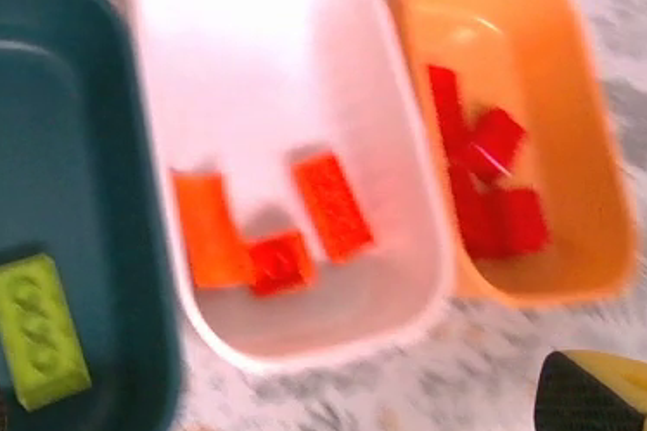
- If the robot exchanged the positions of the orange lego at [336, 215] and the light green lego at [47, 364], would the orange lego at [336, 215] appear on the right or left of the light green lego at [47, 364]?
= left
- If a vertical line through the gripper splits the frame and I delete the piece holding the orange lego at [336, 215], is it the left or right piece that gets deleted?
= right
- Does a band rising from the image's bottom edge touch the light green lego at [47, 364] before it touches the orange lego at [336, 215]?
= yes
